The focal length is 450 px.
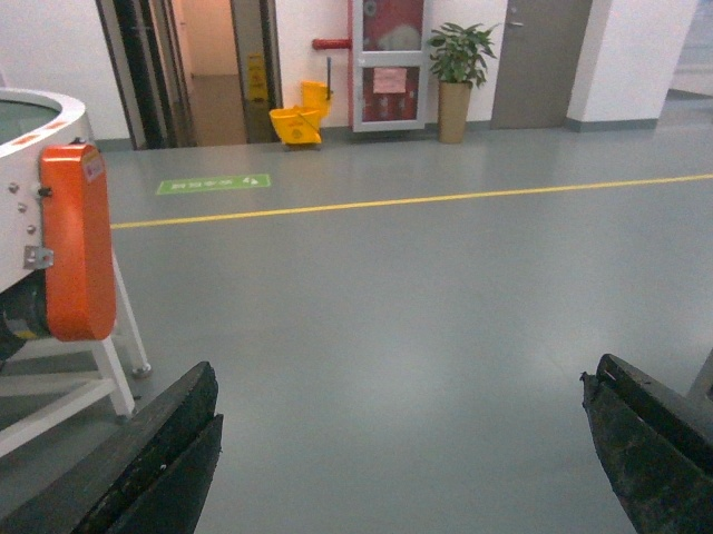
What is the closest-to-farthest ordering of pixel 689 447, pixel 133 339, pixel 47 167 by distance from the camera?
pixel 689 447
pixel 47 167
pixel 133 339

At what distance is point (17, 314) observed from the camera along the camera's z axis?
93.6 cm

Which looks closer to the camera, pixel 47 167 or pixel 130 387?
pixel 47 167

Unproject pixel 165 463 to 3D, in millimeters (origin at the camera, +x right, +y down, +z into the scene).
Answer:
(-34, 32, 77)

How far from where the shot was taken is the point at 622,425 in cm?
9.1

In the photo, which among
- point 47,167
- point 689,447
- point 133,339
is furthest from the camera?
point 133,339

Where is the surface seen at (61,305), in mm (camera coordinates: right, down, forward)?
(-633, 56, 932)

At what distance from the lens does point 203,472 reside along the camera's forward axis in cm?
10.0

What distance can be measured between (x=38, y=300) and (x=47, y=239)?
130 millimetres

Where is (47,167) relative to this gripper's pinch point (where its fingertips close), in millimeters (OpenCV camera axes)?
(-661, -251, 816)

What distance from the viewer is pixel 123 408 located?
1.296 metres

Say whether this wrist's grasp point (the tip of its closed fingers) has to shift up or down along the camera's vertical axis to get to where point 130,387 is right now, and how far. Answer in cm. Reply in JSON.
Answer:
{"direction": "down", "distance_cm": 33.5}

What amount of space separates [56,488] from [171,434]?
1.8 cm

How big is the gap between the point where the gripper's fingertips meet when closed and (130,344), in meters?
1.526

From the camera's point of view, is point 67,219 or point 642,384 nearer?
point 642,384

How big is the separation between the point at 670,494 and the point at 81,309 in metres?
1.077

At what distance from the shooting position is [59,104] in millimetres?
1324

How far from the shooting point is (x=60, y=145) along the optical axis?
100.4 centimetres

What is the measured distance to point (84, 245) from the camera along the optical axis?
0.936 meters

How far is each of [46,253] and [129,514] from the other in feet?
3.453

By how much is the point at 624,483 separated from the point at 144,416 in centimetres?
10.1

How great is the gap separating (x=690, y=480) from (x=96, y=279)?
1.110 metres

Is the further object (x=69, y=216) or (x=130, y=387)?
(x=130, y=387)

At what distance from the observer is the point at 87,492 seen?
6.3cm

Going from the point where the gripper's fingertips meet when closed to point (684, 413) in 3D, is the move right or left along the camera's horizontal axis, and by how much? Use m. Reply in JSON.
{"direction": "right", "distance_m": 0.044}

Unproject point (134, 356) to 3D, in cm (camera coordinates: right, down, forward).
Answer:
(-74.5, 25.2, 144.2)

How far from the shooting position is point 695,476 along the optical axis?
0.073m
